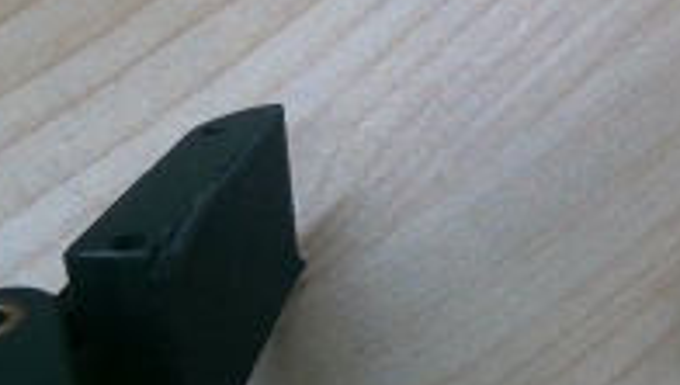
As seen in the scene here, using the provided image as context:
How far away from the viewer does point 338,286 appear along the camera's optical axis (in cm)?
10.5

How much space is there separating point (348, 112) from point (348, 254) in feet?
0.07

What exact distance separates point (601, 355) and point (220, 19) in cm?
7.9

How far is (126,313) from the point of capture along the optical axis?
6.9 centimetres

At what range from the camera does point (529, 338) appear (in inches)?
3.82

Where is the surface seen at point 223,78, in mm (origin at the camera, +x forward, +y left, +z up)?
(122, 17, 18)

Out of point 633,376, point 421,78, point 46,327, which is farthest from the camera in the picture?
point 421,78

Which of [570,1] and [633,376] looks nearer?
[633,376]

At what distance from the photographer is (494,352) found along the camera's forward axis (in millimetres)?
97

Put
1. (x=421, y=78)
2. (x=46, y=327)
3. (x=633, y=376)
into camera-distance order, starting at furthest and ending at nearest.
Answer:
1. (x=421, y=78)
2. (x=633, y=376)
3. (x=46, y=327)

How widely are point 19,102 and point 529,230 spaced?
8.1 centimetres

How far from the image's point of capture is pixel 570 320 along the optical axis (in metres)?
0.10

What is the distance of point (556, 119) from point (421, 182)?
0.074 ft

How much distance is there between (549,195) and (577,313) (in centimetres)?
1.7

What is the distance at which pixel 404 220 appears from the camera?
0.11 metres

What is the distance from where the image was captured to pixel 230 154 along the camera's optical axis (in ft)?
0.27

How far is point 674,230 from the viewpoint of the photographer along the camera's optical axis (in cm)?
9.9

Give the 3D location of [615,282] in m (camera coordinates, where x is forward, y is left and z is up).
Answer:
(0.098, -0.037, -0.012)

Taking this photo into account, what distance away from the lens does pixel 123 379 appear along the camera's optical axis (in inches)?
2.81

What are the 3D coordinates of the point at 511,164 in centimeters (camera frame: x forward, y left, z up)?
(10.7, -2.5, 0.4)

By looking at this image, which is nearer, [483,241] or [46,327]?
[46,327]

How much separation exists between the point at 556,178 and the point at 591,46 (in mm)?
24

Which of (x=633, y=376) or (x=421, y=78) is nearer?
(x=633, y=376)
